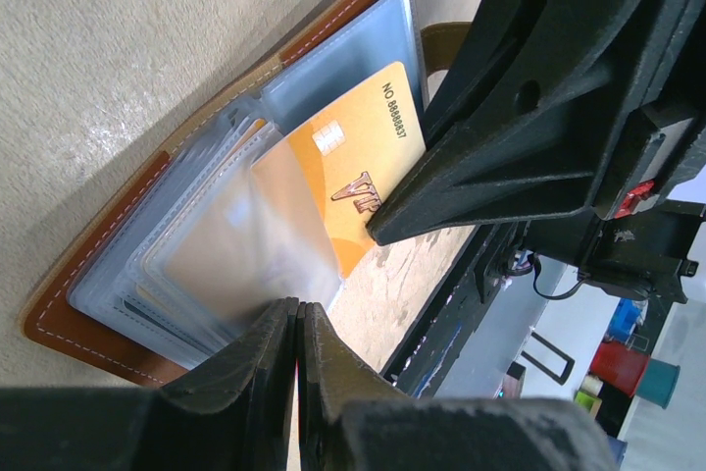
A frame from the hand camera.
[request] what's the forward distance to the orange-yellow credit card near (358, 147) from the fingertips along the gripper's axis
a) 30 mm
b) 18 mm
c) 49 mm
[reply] a)
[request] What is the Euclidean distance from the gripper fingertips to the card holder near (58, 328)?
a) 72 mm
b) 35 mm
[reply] a)
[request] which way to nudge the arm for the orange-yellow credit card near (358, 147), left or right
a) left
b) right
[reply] b)
